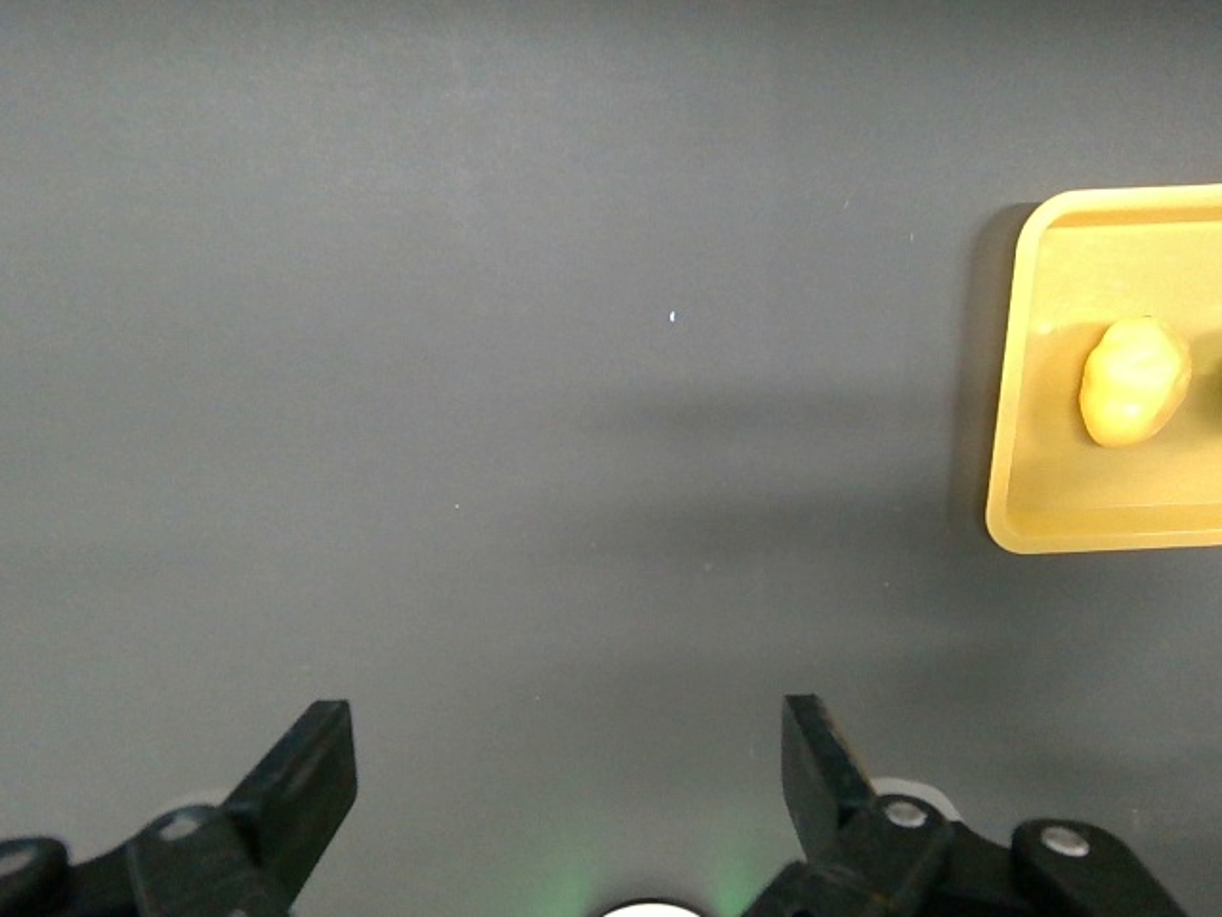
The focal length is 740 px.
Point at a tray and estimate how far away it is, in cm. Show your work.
Pixel: (1011, 383)
Edge pixels: (1102, 190), (1102, 551)
Size in pixels = 551 − 190 = 361 px
Physical size ≈ 26.9 cm
Depth = focal length × physical size / size in pixels = 740 × 26.9 / 361 = 55.1 cm
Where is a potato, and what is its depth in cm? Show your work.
Pixel: (1131, 379)
Edge pixels: (1090, 354), (1171, 414)
Size in pixels = √((1171 − 1090)² + (414 − 354)²) = 101 px
Physical size ≈ 6.7 cm
Depth = focal length × physical size / size in pixels = 740 × 6.7 / 101 = 49.1 cm
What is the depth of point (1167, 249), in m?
0.52
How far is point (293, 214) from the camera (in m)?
0.51
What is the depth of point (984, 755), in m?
0.66
